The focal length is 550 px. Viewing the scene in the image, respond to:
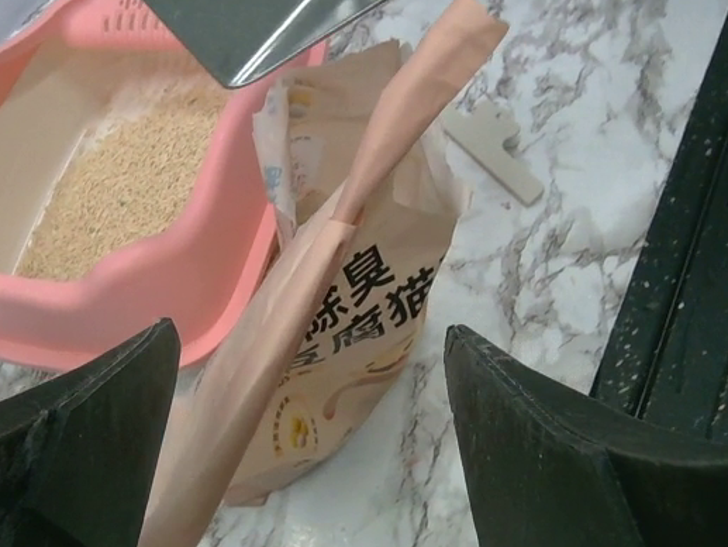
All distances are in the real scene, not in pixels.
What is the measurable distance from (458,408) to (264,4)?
0.148 metres

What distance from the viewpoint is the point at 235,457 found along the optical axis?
14.2 centimetres

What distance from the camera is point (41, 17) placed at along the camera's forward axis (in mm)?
463

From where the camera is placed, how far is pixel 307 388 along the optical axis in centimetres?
29.2

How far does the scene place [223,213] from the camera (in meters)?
0.332

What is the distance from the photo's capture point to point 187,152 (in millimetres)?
493

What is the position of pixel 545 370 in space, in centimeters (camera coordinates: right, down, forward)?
(13.2, 7.0, 41.0)

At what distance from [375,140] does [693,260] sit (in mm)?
386

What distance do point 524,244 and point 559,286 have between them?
0.143 feet

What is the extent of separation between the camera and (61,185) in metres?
0.509

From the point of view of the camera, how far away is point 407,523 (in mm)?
374

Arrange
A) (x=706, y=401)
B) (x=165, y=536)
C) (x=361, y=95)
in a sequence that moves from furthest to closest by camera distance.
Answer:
1. (x=706, y=401)
2. (x=361, y=95)
3. (x=165, y=536)

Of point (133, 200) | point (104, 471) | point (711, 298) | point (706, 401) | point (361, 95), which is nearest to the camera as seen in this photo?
point (104, 471)

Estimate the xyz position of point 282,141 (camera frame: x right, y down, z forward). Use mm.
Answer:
(-39, -63, 260)

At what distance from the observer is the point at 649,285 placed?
0.431 meters

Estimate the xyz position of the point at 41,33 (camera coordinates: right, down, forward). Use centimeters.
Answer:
(-28.2, -21.0, 46.2)

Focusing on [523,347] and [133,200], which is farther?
[133,200]

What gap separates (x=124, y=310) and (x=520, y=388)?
0.264 meters

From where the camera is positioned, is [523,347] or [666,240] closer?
[523,347]

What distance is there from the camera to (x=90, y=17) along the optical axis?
47.7cm

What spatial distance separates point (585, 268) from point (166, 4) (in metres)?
0.362

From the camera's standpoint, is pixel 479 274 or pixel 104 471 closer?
pixel 104 471

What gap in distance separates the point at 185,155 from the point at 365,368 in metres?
0.294
